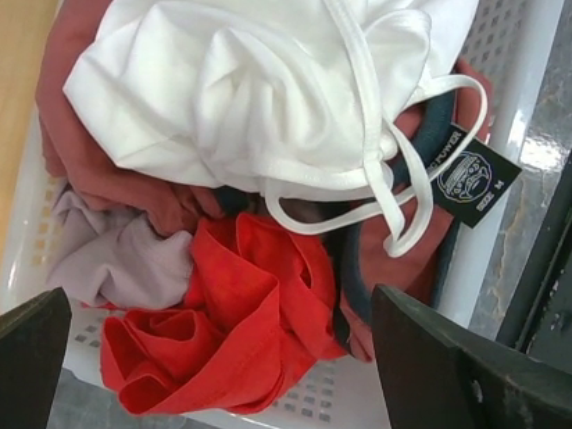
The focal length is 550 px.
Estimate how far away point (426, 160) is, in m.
0.28
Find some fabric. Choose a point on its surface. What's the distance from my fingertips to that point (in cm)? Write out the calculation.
Where the fingertips would meet: at (218, 300), depth ≈ 14.9 cm
Fabric: at (249, 331), depth ≈ 28.4 cm
Ahead = object depth - fingertip depth = 28.4 - 14.9 = 13.5 cm
Right of the fingertips ≈ 1.4 cm
Down from the fingertips ≈ 3.3 cm
Straight-line distance = sqrt(ahead^2 + right^2 + down^2) = sqrt(13.5^2 + 1.4^2 + 3.3^2) = 14.0 cm
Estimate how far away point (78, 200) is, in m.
0.33
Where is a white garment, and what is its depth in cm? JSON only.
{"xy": [258, 63], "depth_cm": 22.1}
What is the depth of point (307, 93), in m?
0.22
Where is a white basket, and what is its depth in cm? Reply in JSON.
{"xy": [332, 417], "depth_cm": 31.2}
